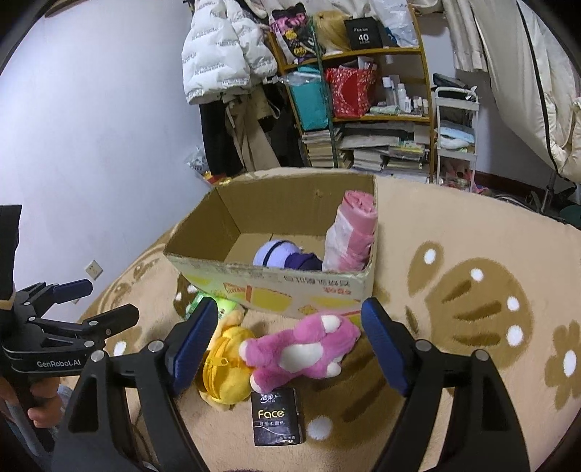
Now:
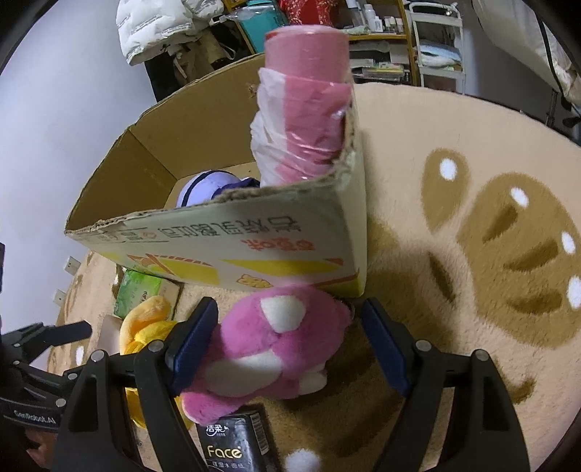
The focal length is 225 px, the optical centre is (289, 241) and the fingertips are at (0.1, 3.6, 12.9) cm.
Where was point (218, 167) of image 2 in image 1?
[277, 233]
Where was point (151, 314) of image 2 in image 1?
[235, 321]
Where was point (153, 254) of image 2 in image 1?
[253, 286]
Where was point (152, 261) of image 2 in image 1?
[244, 290]
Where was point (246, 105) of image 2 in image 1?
[310, 199]
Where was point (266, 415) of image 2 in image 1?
[300, 393]
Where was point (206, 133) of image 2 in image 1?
[277, 210]
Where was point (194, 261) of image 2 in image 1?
[282, 294]
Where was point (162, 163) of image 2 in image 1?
[233, 219]
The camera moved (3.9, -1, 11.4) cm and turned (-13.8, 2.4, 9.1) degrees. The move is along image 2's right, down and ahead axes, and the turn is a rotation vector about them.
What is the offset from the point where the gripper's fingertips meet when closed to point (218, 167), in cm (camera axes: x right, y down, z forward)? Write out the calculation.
In image 1: (277, 233)
Lens distortion: too large to triangulate
Depth ≈ 24.6 cm
Right of the camera ≈ -8.4 cm
Down from the camera ≈ -8.6 cm
Offset = (right, down, depth) - fingertips = (-8.4, -8.6, 24.6) - (0.1, 3.6, 12.9) = (-8.5, -12.2, 11.7) cm
Between the fingers? no
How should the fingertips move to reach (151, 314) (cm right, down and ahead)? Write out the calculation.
In image 1: (235, 321)
Lens distortion: too large to triangulate
Depth ≈ 11.6 cm
Right of the camera ≈ -8.7 cm
Down from the camera ≈ 4.6 cm
Offset = (right, down, depth) - fingertips = (-8.7, 4.6, 11.6) - (0.1, 3.6, 12.9) = (-8.8, 1.0, -1.3) cm
Between the fingers? no
